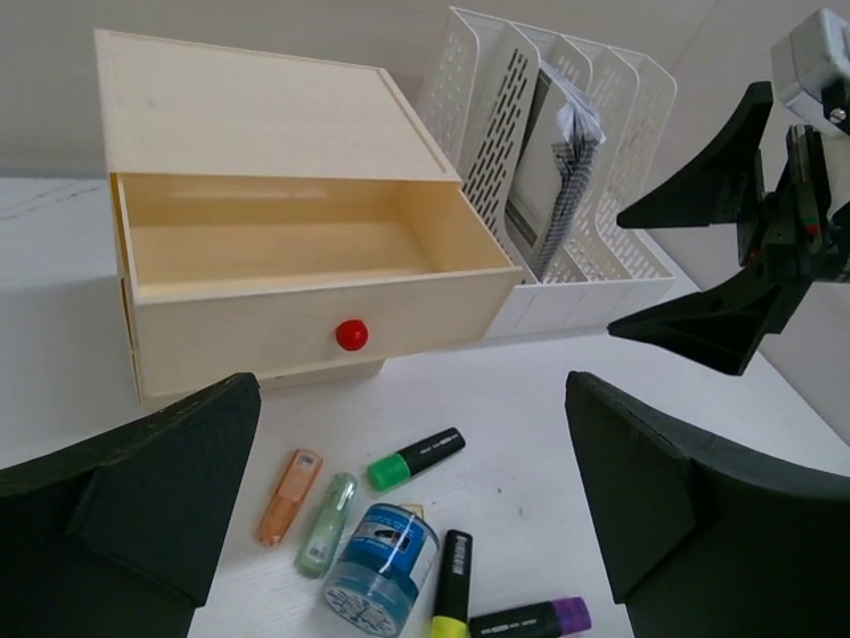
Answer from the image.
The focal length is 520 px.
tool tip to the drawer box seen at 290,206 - 30.0 cm
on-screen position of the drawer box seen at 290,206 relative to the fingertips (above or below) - above
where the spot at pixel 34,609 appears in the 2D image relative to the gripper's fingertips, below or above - below
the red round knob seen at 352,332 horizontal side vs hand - left
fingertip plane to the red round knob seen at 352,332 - 10.6 cm
